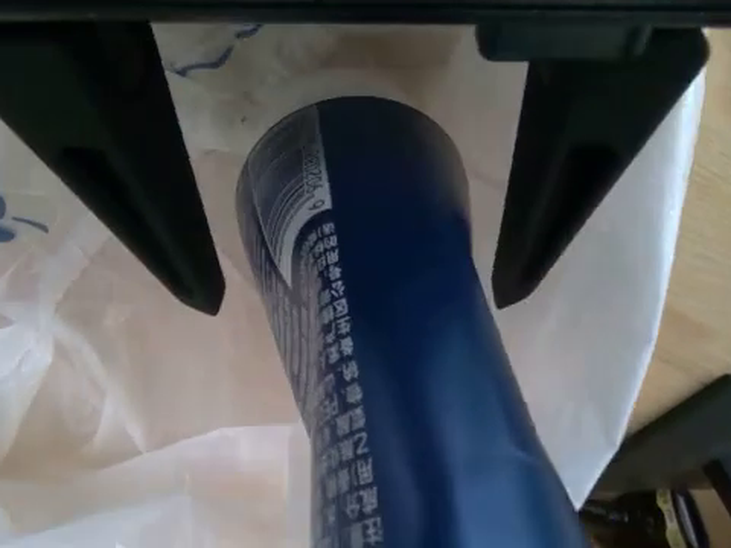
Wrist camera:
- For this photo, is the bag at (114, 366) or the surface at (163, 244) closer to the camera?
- The surface at (163, 244).
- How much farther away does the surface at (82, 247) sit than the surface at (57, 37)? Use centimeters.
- 11.4 centimeters.
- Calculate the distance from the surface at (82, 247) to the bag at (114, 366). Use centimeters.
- 4.7 centimeters.
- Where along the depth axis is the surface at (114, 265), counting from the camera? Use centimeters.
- 18.3 centimeters.
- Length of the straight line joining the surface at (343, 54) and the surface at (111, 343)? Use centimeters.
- 13.6 centimeters.
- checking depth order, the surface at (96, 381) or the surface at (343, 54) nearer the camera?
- The surface at (343, 54).
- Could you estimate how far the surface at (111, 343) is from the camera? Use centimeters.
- 19.4 centimeters.
